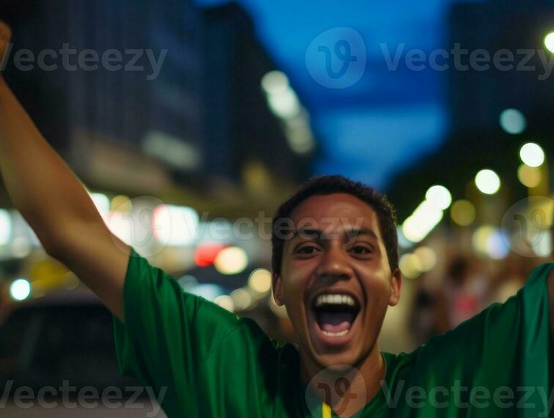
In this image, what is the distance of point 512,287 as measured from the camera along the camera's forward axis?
1075cm

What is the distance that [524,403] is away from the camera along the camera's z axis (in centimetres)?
189

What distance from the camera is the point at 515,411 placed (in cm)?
191

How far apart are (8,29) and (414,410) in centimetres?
123

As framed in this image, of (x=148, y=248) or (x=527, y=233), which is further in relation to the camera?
(x=148, y=248)

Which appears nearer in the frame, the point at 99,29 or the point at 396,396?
the point at 396,396

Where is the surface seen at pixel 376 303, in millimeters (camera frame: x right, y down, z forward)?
(230, 217, 2128)

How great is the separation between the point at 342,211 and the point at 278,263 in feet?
0.80

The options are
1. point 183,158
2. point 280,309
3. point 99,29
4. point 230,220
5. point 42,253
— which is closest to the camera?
point 280,309

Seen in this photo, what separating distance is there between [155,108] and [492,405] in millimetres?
67763

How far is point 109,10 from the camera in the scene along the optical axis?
2263 inches

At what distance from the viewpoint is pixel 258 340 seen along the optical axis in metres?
2.17

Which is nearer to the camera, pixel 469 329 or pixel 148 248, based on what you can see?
pixel 469 329

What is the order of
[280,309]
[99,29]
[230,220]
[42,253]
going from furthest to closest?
[230,220] → [99,29] → [42,253] → [280,309]

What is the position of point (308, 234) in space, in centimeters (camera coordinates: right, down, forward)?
(7, 6, 216)

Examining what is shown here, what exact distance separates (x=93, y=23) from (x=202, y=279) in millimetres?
35285

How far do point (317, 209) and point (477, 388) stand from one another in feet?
1.81

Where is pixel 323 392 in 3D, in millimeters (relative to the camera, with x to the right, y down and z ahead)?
(105, 410, 2065)

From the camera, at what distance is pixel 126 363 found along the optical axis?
215 cm

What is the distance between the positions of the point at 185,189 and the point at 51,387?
217 ft

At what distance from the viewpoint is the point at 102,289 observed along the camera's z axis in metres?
2.15

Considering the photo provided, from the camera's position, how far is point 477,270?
56.1 feet

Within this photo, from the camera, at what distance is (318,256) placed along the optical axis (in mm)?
2144
